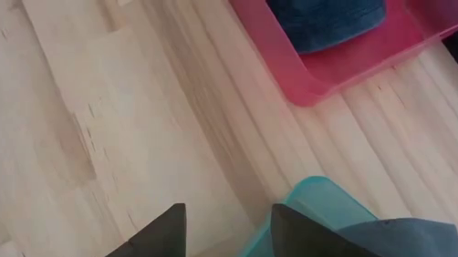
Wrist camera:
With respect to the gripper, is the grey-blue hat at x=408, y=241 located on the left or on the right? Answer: right
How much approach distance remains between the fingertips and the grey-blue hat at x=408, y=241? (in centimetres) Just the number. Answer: 5
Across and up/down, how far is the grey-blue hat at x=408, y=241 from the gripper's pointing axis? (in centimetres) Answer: right by 11; down by 4
